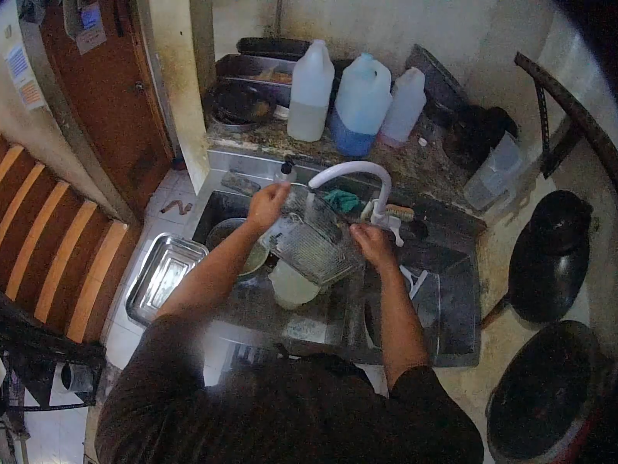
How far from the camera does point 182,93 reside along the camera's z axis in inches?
22.58

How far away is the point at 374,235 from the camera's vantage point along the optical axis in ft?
1.72

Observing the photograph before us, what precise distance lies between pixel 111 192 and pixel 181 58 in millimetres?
1101

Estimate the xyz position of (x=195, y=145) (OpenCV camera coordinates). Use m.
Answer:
(-0.403, -0.320, 0.754)

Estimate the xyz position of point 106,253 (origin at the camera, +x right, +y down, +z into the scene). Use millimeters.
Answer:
(-1372, 139, 1176)

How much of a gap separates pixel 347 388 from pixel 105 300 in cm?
167.0

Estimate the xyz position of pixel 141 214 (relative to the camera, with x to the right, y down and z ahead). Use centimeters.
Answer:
(-125.7, -14.3, 146.2)

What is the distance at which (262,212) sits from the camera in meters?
0.48

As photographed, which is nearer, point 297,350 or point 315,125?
point 297,350

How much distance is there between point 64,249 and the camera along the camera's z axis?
0.91 metres

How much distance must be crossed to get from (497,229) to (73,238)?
234.6 centimetres

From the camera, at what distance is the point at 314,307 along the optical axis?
843mm

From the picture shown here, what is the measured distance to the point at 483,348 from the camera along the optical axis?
0.67 metres

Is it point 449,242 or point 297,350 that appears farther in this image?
point 449,242

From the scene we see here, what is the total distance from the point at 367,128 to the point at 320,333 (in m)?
0.71

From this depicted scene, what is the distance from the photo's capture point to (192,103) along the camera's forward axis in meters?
0.61

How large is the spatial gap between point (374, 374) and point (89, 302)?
1.64m

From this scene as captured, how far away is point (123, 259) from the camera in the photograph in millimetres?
1349

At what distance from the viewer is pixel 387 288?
48.1 centimetres

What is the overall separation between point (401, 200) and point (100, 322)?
1.95 metres

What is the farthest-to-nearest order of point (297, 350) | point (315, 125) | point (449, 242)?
1. point (449, 242)
2. point (315, 125)
3. point (297, 350)

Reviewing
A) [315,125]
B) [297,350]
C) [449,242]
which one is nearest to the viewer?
[297,350]
